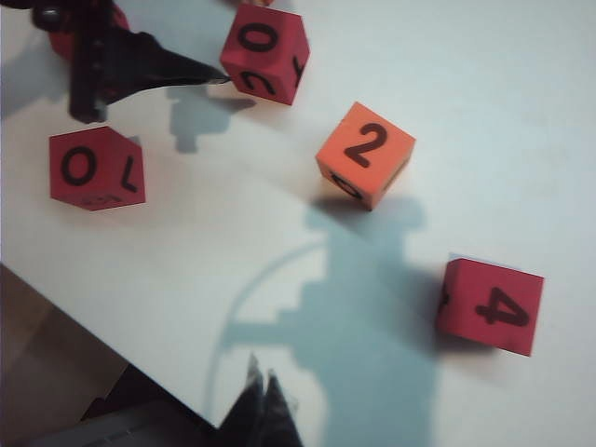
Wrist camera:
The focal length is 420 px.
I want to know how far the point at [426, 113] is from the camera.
It's roughly 13.6 in from the lens.
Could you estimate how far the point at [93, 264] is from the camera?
About 14.4 in from the camera.
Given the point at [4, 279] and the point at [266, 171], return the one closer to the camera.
Looks like the point at [266, 171].
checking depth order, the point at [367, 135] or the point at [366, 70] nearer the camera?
That would be the point at [367, 135].
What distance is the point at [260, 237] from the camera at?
It's about 13.7 in away.
